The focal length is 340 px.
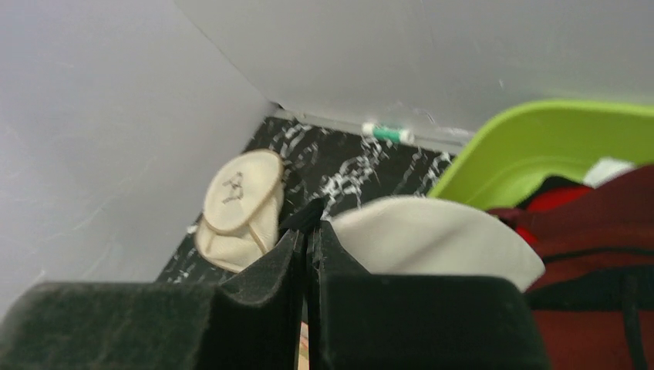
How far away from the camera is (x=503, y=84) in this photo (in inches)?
12.42

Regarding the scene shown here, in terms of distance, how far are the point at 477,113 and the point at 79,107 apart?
52.9 cm

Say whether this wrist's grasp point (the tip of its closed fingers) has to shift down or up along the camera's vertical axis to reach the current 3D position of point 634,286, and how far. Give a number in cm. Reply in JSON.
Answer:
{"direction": "down", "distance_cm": 3.0}

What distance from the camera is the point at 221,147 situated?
2.101 ft

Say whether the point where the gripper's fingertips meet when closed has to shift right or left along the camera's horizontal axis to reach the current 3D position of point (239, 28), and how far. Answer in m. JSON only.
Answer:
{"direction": "left", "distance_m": 0.121}

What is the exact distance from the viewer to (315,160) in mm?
525

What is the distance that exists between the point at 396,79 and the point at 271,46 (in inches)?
7.98

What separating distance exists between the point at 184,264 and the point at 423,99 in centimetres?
45.6

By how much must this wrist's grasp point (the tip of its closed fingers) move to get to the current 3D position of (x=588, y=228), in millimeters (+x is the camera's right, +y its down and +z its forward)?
(164, 7, 48)

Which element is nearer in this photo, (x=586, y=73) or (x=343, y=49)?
(x=586, y=73)

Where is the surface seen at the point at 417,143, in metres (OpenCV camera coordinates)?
(0.119, -0.059, 0.441)

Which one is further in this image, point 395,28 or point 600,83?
point 395,28

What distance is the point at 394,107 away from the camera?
449 millimetres

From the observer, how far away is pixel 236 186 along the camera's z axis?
535 mm

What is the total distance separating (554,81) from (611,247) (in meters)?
0.164

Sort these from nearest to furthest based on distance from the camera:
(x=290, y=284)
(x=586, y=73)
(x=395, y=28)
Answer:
(x=290, y=284) → (x=586, y=73) → (x=395, y=28)

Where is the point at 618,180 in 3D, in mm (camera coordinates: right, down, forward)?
(172, -5, 195)

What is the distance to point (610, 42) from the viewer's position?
9.12 inches

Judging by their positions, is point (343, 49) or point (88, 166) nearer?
point (343, 49)

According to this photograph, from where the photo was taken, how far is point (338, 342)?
30mm

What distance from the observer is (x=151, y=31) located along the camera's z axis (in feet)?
1.657

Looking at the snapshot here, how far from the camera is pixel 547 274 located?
196 mm

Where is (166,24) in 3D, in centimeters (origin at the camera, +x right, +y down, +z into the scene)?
(-25.2, -25.6, 51.7)

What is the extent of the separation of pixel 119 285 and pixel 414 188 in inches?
15.70

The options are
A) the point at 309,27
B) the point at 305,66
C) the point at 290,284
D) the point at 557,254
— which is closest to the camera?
the point at 290,284

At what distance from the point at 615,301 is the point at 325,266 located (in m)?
0.162

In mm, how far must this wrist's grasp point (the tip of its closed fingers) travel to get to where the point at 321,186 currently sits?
342
